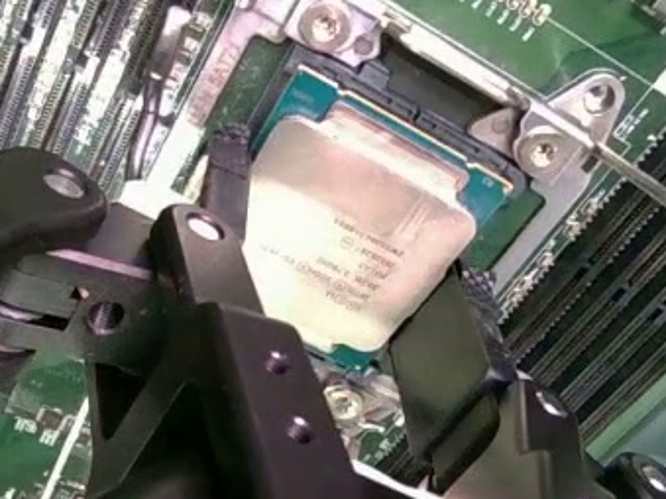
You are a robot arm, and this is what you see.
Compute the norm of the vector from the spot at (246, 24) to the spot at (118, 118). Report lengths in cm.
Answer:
3.0
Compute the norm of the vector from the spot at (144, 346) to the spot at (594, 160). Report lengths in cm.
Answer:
9.2
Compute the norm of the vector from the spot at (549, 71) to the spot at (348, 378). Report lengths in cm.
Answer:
7.5
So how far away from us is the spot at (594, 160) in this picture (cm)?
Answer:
15.1
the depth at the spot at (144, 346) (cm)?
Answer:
10.6
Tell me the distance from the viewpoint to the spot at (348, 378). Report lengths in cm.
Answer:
17.3
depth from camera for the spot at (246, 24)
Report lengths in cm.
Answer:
13.8
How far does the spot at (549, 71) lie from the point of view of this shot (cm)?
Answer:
14.6
